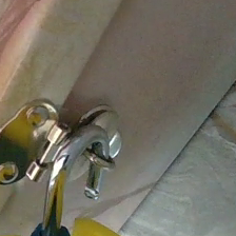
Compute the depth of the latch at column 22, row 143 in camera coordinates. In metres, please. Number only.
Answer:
0.084
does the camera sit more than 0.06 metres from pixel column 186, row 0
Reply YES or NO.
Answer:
YES.
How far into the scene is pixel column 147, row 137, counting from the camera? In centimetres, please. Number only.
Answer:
12.9
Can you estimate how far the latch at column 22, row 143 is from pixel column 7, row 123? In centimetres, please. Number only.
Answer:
0.6
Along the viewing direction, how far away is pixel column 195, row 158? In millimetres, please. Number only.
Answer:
150
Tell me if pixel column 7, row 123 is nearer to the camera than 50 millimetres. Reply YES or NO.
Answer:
NO.
